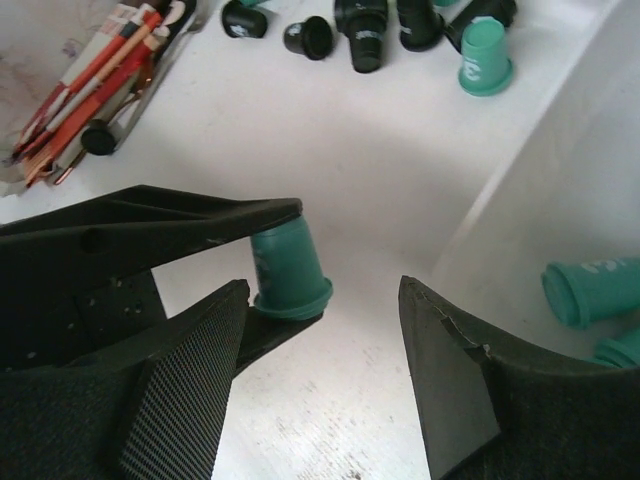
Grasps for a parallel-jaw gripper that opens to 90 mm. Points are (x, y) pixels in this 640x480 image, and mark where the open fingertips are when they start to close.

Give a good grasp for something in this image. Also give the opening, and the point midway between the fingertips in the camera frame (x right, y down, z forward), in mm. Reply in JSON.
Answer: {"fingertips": [[445, 82], [526, 60]], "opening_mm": 53, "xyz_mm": [113, -120, 273]}

